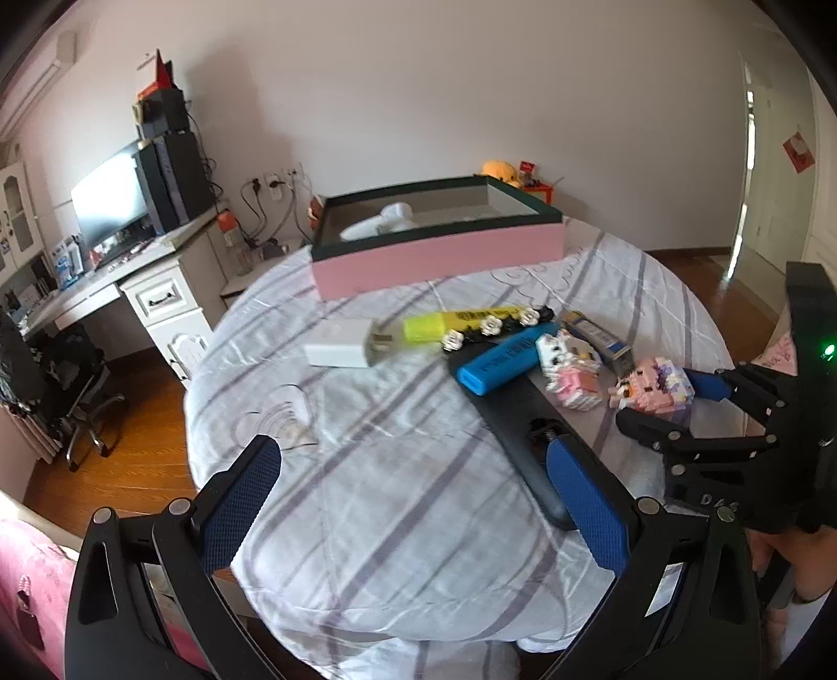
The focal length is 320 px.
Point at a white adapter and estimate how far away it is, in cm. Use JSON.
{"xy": [347, 343], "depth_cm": 23.8}
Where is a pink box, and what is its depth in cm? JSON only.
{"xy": [475, 223], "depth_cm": 30.8}
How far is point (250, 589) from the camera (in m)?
0.120
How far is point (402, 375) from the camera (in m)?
0.231
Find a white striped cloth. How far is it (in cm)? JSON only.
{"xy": [399, 551], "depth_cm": 13.3}
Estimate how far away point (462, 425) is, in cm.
19.1
